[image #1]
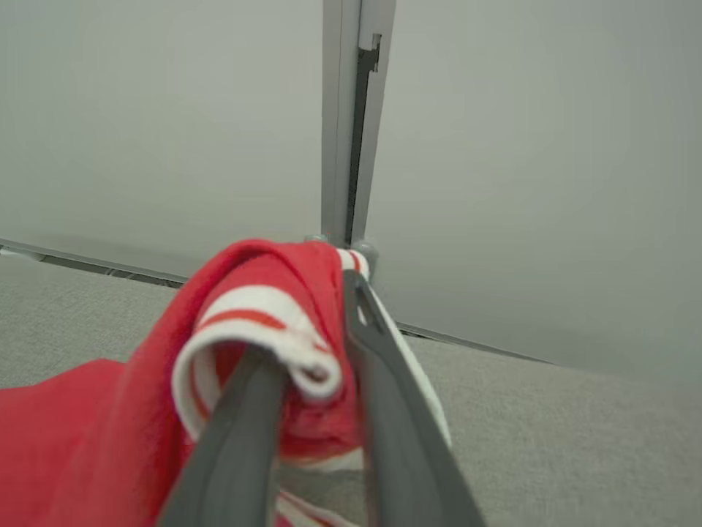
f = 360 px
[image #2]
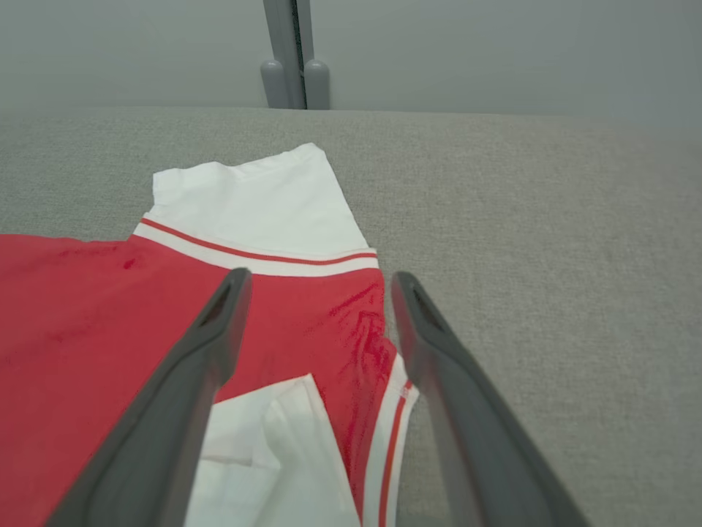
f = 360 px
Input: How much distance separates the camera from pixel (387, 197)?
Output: about 263mm
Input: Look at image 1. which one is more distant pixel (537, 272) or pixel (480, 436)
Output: pixel (537, 272)
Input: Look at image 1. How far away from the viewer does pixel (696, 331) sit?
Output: about 508mm
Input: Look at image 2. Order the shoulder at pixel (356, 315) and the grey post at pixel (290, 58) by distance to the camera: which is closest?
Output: the shoulder
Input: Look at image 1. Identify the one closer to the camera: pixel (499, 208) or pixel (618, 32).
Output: pixel (618, 32)
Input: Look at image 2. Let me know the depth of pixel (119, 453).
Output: about 55mm
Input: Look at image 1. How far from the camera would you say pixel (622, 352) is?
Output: about 563mm
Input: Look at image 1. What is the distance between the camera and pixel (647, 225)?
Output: about 426mm
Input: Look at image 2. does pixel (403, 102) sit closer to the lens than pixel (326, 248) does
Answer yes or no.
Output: no
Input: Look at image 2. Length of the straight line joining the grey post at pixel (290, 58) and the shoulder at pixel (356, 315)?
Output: about 498mm
